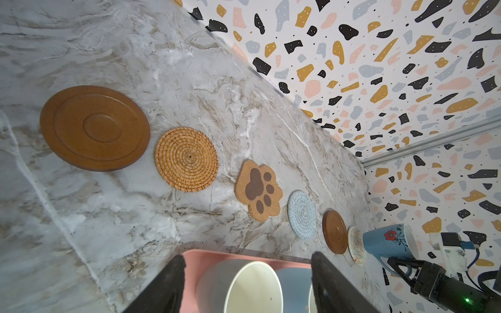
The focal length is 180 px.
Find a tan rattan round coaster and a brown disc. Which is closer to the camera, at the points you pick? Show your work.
Tan rattan round coaster: at (186, 163), depth ≈ 29.0 cm
Brown disc: at (94, 125), depth ≈ 22.6 cm
Depths: 22.6 < 29.0
Closer: brown disc
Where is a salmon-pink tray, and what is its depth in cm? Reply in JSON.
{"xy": [199, 259], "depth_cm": 25.8}
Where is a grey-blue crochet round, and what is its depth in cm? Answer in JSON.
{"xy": [301, 214], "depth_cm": 42.7}
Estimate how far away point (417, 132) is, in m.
0.662
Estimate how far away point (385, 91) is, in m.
0.542
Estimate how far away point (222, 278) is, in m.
0.203
